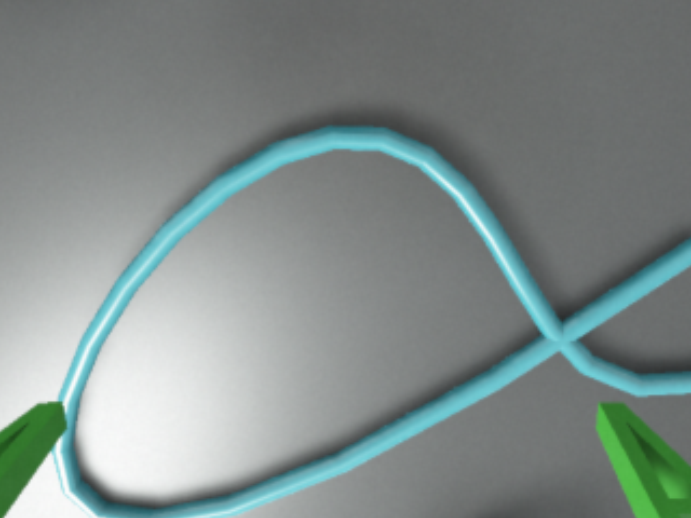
What depth would a depth sensor at the camera report for the spot at pixel x=3, y=236? No need to be exact.
It's about 7 inches away.
depth of the spot at pixel x=147, y=255
No need to be exact.
I'd estimate 7 inches.
What's the spatial distance between the spot at pixel x=242, y=180 and the spot at pixel x=409, y=380? No need to be exact.
Estimated: 3 inches.
Would you say the spot at pixel x=547, y=102 sits under 5 inches away from the camera? (yes/no)
no
What's the camera depth reading for the spot at pixel x=242, y=180? No need to be exact.
Its depth is about 7 inches.
